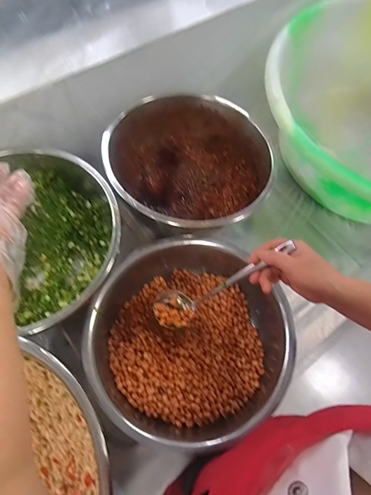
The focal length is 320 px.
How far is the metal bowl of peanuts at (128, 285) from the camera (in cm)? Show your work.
Edges: (189, 237), (189, 452)
Physical span: about 38.7 cm
Span in the image = 452 - 237 = 215 px
Distance = focal length * physical span / span in the image = 320 * 38.7 / 215 = 57.6 cm
